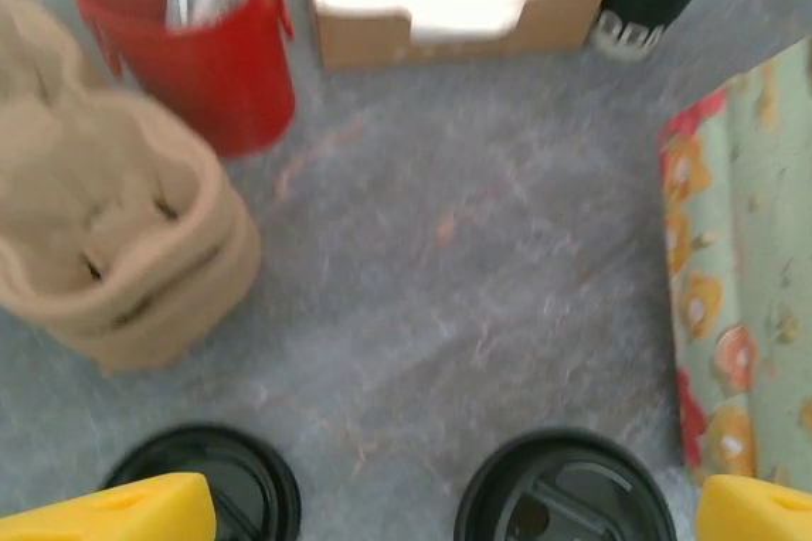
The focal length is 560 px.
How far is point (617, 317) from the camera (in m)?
0.37
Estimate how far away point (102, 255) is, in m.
0.27
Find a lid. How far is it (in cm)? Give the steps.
Position in the image: (564, 540)
Edges: (455, 531), (673, 531)
Size in the image = 673 - 455 = 218 px
Real size ≈ 8.5 cm
Distance = focal length * real size / size in the image = 560 * 8.5 / 218 = 21.8 cm
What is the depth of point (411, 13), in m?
0.38
